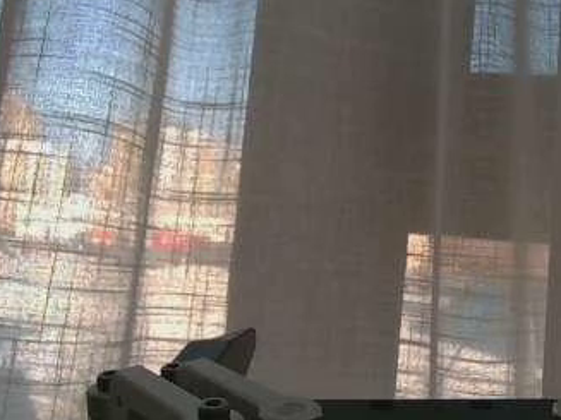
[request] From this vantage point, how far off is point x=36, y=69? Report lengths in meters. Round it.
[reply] 3.2 m.
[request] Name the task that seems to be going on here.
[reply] Unclear; perhaps handling the curtain.
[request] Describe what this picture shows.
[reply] Sheer, crinkled curtains hang in front of a bright window with a blurry outdoor scene behind them, and part of a light-coloured gripper with a dark tip shows at the bottom.
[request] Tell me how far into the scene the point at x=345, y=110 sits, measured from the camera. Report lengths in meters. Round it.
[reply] 3.3 m.
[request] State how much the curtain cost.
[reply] Can't tell its price from a photo.
